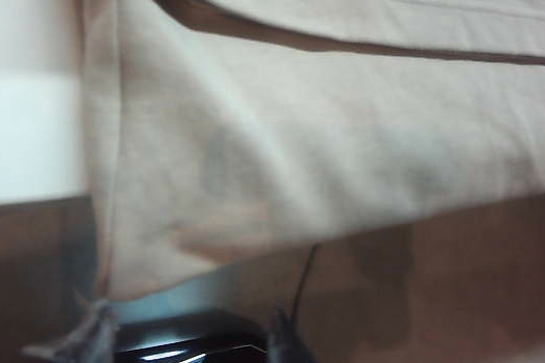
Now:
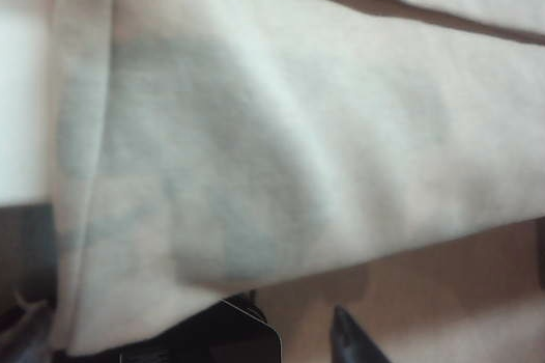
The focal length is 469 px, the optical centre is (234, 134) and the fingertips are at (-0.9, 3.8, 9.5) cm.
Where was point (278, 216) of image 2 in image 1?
[248, 196]
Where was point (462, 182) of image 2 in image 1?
[405, 171]
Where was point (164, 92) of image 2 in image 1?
[157, 113]
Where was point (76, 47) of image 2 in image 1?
[98, 89]
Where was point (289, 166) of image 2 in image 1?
[252, 159]
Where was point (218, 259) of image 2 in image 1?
[207, 229]
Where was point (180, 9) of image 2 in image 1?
[163, 59]
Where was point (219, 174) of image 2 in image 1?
[200, 166]
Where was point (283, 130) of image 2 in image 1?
[244, 133]
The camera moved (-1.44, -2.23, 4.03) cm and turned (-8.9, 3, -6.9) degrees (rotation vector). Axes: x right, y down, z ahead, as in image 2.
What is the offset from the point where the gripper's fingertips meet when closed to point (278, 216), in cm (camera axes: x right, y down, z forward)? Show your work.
In image 1: (248, 196)
Lens distortion: small
Without the rotation = (248, 196) rotated by (8.9, -3, 6.9) degrees = (220, 123)
Shift in y = 123 - 216 = -93 px
Pixels from centre = 123 - 134 = -11 px
Depth = (focal length × move down - pixels from centre × move ahead) / shift = (469 × (-2.23) - (-11) × 4.03) / (-93) = (-1045.87 - (-44.33)) / (-93) = -1001.54 / (-93) = 10.8 cm
Right of the camera = (x - centre x) × depth / focal length = (278 - 234) × 10.8 / 469 = 1.0 cm
Down from the camera = (y - centre y) × depth / focal length = (216 - 134) × 10.8 / 469 = 1.9 cm
From the fingertips = (right, down, depth) - fingertips = (1.0, 1.9, 10.8) - (-0.9, 3.8, 9.5) = (1.9, -1.9, 1.3) cm
Between the fingers? no
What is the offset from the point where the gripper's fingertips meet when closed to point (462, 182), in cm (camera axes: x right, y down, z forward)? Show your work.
In image 1: (405, 171)
Lens distortion: small
Without the rotation = (405, 171) rotated by (8.9, -3, 6.9) degrees = (376, 117)
Shift in x = 376 - 462 = -86 px
Pixels from centre = 376 - 234 = 142 px
Depth = (focal length × move right - pixels from centre × move ahead) / shift = (469 × (-1.44) - 142 × 4.03) / (-86) = (-675.36 - 572.26) / (-86) = -1247.62 / (-86) = 14.5 cm
Right of the camera = (x - centre x) × depth / focal length = (462 - 234) × 14.5 / 469 = 7.0 cm
Down from the camera = (y - centre y) × depth / focal length = (182 - 134) × 14.5 / 469 = 1.5 cm
From the fingertips = (right, down, depth) - fingertips = (7.0, 1.5, 14.5) - (-0.9, 3.8, 9.5) = (7.9, -2.3, 5.0) cm
Between the fingers? no
